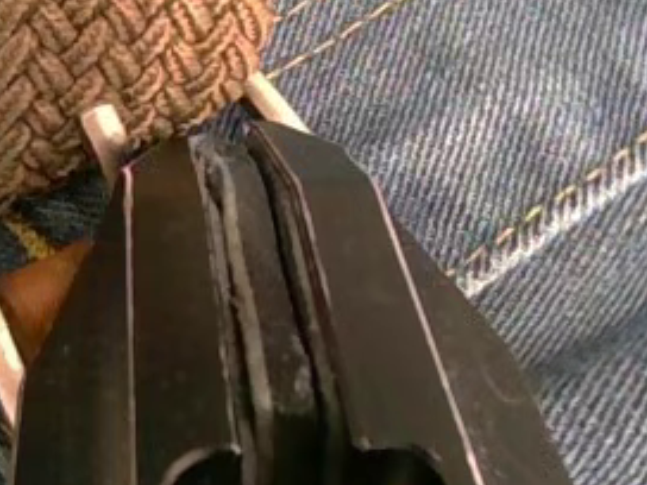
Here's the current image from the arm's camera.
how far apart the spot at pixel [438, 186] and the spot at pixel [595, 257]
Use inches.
0.7 inches
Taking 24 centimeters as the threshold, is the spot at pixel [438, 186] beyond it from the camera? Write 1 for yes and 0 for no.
0
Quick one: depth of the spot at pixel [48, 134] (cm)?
8.9 centimeters
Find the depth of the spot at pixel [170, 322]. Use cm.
6.4 centimeters
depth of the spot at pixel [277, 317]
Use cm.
6.8 centimeters
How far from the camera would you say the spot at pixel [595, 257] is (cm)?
10.6 centimeters
